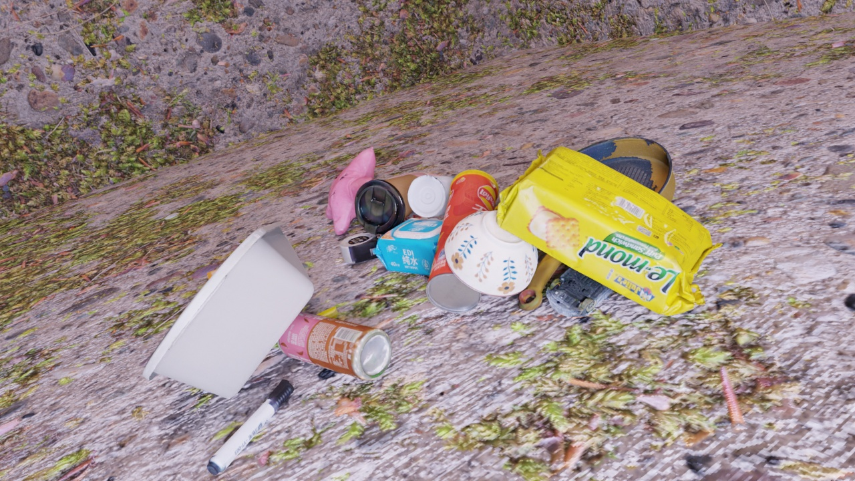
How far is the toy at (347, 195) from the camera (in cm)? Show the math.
Opposite edges: (372, 148), (334, 232)
Actual span across the view: about 18.3 cm
Span in the image = sqrt((372 - 334)^2 + (232 - 148)^2) = 92 px
Focal length: about 610 px
Distance = focal length * actual span / span in the image = 610 * 18.3 / 92 = 121.3 cm
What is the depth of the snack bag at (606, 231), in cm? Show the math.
Opposite edges: (498, 205), (703, 296)
Actual span across the view: about 25.6 cm
Span in the image = sqrt((703 - 498)^2 + (296 - 205)^2) = 224 px
Distance = focal length * actual span / span in the image = 610 * 25.6 / 224 = 69.7 cm
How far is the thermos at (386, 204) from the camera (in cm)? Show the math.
Opposite edges: (355, 208), (411, 209)
Actual span across the view: about 9.6 cm
Span in the image = sqrt((411 - 355)^2 + (209 - 208)^2) = 56 px
Distance = focal length * actual span / span in the image = 610 * 9.6 / 56 = 104.6 cm
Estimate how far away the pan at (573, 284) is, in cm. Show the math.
Opposite edges: (642, 138), (567, 316)
Actual span across the view: about 26.3 cm
Span in the image = sqrt((642 - 567)^2 + (316 - 138)^2) = 193 px
Distance = focal length * actual span / span in the image = 610 * 26.3 / 193 = 83.1 cm
